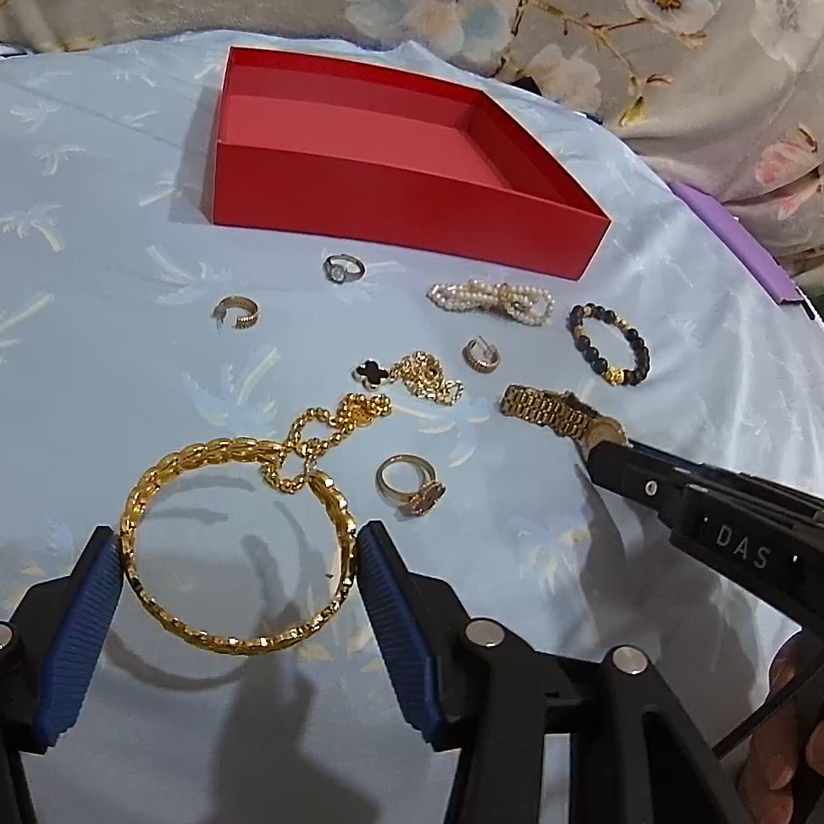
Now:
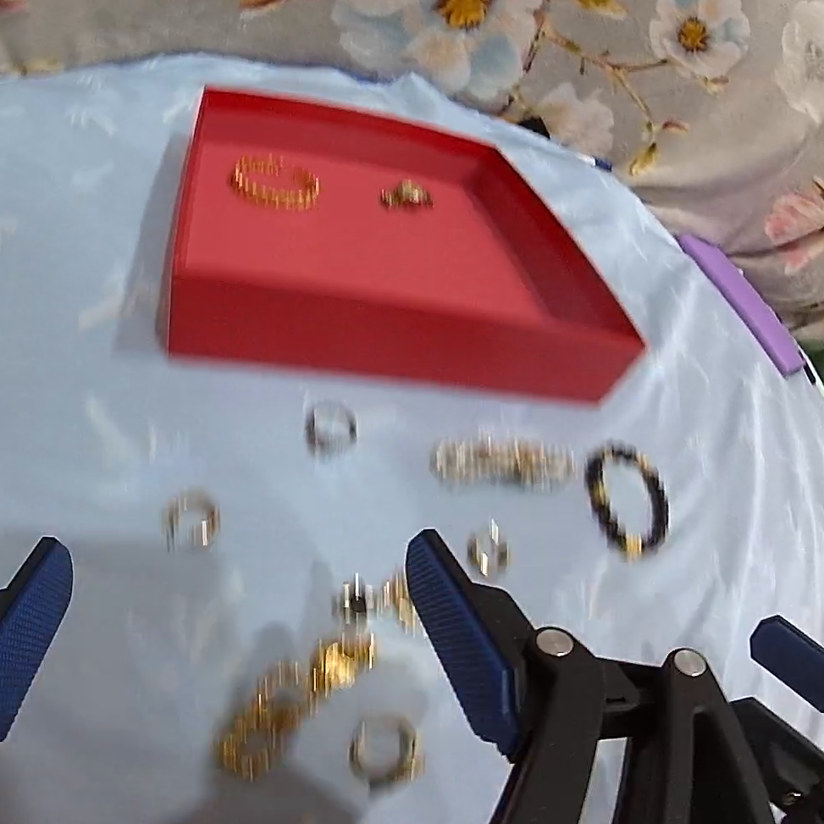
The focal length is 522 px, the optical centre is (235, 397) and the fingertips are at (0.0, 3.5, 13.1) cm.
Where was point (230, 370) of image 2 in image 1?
[264, 232]
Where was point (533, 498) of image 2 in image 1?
[518, 325]
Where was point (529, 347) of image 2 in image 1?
[504, 212]
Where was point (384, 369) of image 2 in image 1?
[390, 239]
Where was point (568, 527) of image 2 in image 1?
[552, 351]
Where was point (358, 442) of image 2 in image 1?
[367, 277]
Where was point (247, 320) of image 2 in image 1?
[275, 185]
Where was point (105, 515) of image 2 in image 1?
[164, 311]
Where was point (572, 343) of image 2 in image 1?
[539, 206]
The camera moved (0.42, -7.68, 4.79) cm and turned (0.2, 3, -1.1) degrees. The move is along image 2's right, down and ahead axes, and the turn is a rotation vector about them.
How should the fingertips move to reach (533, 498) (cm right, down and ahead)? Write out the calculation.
Same point in image 1: (518, 325)
Lens distortion: too large to triangulate
Depth by eye ≈ 20.0 cm
Right of the camera ≈ 13.2 cm
Down from the camera ≈ 4.4 cm
From the fingertips = (right, down, depth) − fingertips = (13.2, 4.4, 20.0) − (0.0, 3.5, 13.1) = (13.2, 0.9, 6.9) cm
Between the fingers? no
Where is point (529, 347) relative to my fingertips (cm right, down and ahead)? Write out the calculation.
Same point in image 1: (504, 212)
Lens distortion: too large to triangulate
Depth by eye ≈ 21.0 cm
Right of the camera ≈ 13.4 cm
Down from the camera ≈ -2.3 cm
From the fingertips = (right, down, depth) − fingertips = (13.4, -2.3, 21.0) − (0.0, 3.5, 13.1) = (13.4, -5.8, 7.9) cm
Between the fingers? no
